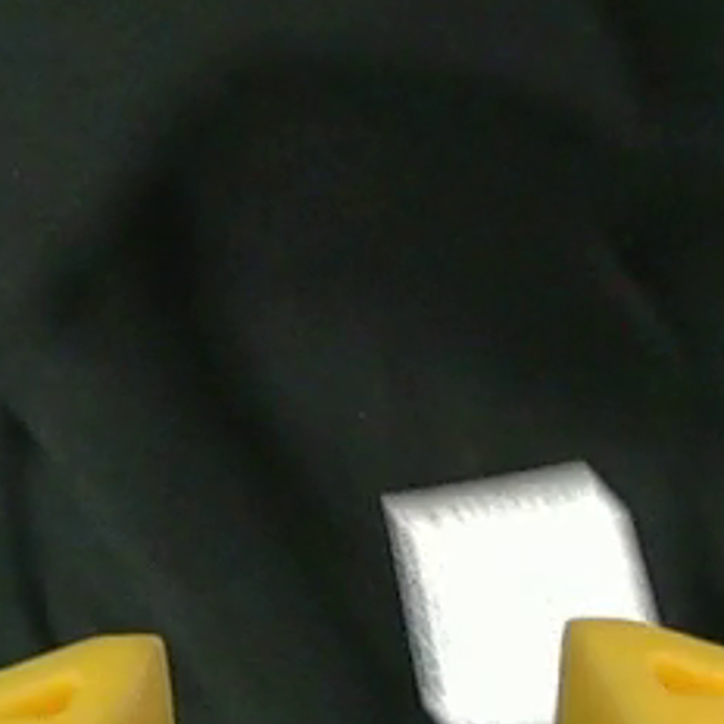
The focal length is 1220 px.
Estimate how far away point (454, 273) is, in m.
0.154
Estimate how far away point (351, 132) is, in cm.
15.6
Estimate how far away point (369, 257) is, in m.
0.155
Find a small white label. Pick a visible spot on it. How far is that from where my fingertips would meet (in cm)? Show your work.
Where the fingertips would meet: pixel (364, 684), depth: about 9.3 cm
Small white label: pixel (513, 597), depth: about 15.2 cm
Forward = object depth - fingertip depth = 15.2 - 9.3 = 5.9 cm
Right of the fingertips: about 1.9 cm
Down from the fingertips: about 1.1 cm
Straight-line distance = sqrt(forward^2 + right^2 + down^2) = sqrt(5.9^2 + 1.9^2 + 1.1^2) = 6.3 cm
